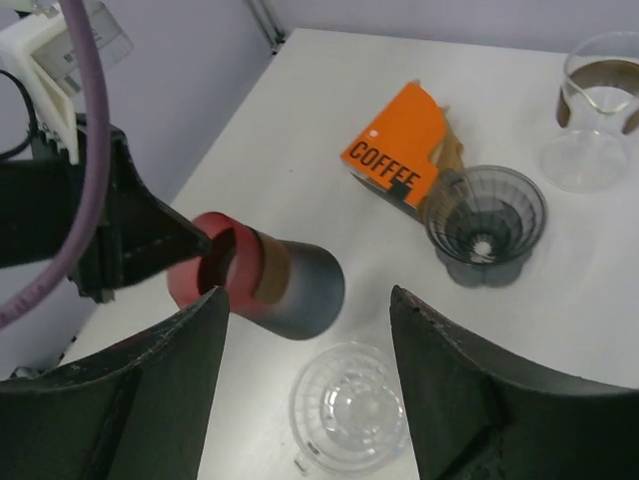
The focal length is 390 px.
please estimate depth for pixel (239, 194) -> 60 centimetres
What distance separates pixel (451, 342) from the camera? -> 9 centimetres
Depth reading at pixel (189, 68)? -> 67 centimetres
Give the depth of pixel (62, 303) relative to the camera. -> 63 centimetres
How much more distant from the viewpoint is pixel (151, 23) than pixel (599, 17)? -> 15 centimetres
Range to pixel (347, 452)? -> 39 centimetres
